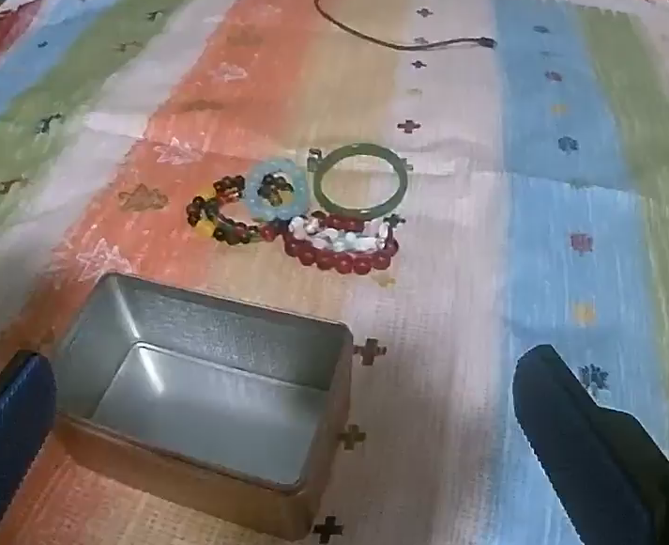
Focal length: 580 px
Query: What's the depth of pixel (x=421, y=451) in this frame? Roughly is fine.
Result: 30 centimeters
Query: Looking at this photo, what's the depth of pixel (x=413, y=541)? Roughly is fine.
Result: 27 centimeters
Query: Tell me the distance from the viewpoint to pixel (x=330, y=85). Roughly is fine.
Result: 54 centimeters
